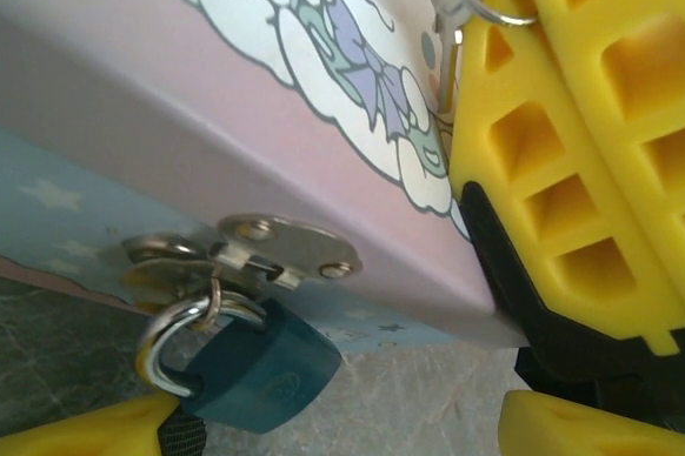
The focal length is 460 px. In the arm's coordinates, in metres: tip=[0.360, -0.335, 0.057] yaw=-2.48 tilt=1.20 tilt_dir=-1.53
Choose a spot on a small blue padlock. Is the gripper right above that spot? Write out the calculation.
Small blue padlock: at (264, 368)
Where the gripper would land: (349, 411)
Gap right in the image ≈ -0.021 m
Gap up in the image ≈ 0.007 m
Image right, in the arm's axes = (cos(yaw), sin(yaw)) = (cos(-2.48), sin(-2.48)) = (-0.789, -0.614)
Image up, in the arm's axes = (-sin(yaw), cos(yaw)) = (0.614, -0.789)
Move = gap right × image right + gap up × image up = -0.021 × (-0.789, -0.614) + 0.007 × (0.614, -0.789) = (0.021, 0.007) m
New position = tip + move = (0.360, -0.335) + (0.021, 0.007) = (0.381, -0.328) m
Distance to move = √(0.021² + 0.007²) = 0.022 m
Lined up (within 0.02 m)? 0.022 ≥ 0.02, so no
